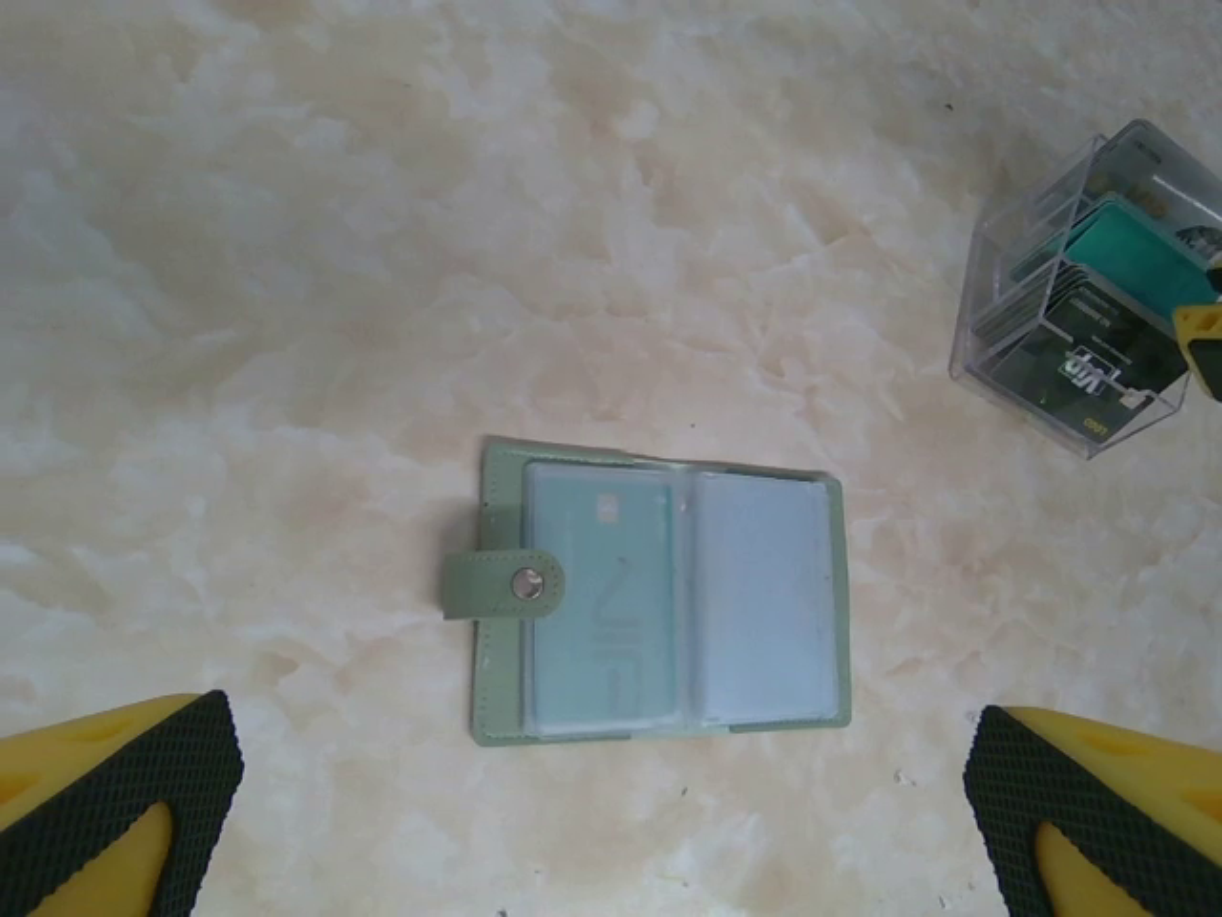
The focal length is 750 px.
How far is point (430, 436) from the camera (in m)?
0.266
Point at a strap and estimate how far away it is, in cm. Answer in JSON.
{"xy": [485, 583], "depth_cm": 24.0}
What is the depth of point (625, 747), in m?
0.273
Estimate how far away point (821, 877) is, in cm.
29.5
